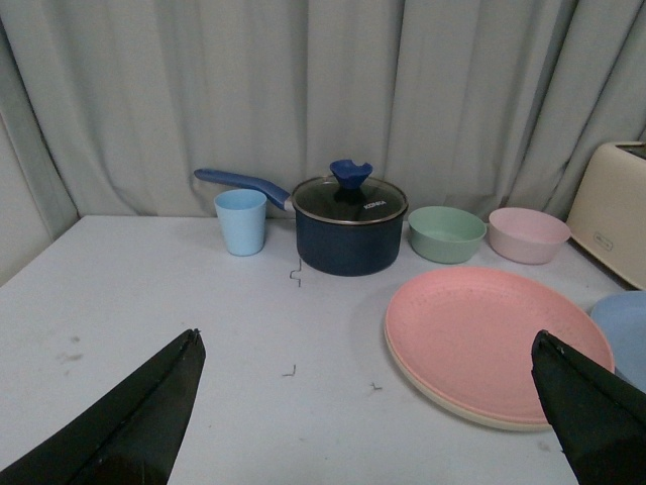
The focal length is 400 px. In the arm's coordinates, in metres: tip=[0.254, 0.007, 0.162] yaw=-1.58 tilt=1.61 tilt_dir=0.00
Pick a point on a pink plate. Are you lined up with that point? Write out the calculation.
Pink plate: pixel (494, 332)
Going straight down, the gripper lands: below the image
Error right in the image ≈ 0.199 m
Error up in the image ≈ 0.288 m
Image right, in the arm's axes = (cos(yaw), sin(yaw)) = (cos(-1.58), sin(-1.58)) = (-0.009, -1.000)
Image up, in the arm's axes = (-sin(yaw), cos(yaw)) = (1.000, -0.009)
Move = error right × image right + error up × image up = 0.199 × (-0.009, -1.000) + 0.288 × (1.000, -0.009) = (0.286, -0.202) m
Goal = tip + move = (0.254, 0.007) + (0.286, -0.202) = (0.540, -0.195) m
Distance to move = √(0.286² + (-0.202)²) = 0.350 m
Lined up (within 0.02 m)? 0.350 ≥ 0.02, so no
